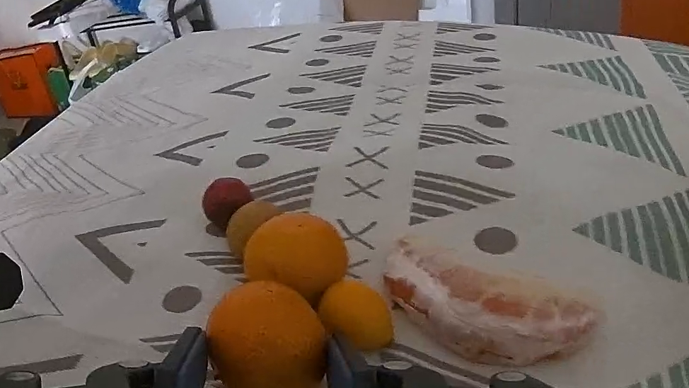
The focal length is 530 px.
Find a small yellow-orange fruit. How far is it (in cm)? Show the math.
Position in the image: (356, 314)
Opposite edges: (324, 293), (393, 337)
Apparent size = sqrt((393 - 324)**2 + (337 - 293)**2) = 82 px
True size ~ 2.9 cm
Distance from the camera = focal length * true size / apparent size = 530 * 2.9 / 82 = 18.7 cm
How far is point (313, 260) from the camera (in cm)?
19.0
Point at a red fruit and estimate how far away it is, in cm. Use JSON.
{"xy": [227, 197], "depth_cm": 24.4}
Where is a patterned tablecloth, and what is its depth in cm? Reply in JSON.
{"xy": [397, 102], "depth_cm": 31.4}
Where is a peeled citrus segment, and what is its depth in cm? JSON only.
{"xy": [489, 314], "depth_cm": 16.3}
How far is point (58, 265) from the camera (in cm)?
25.4
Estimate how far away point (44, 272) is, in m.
0.252
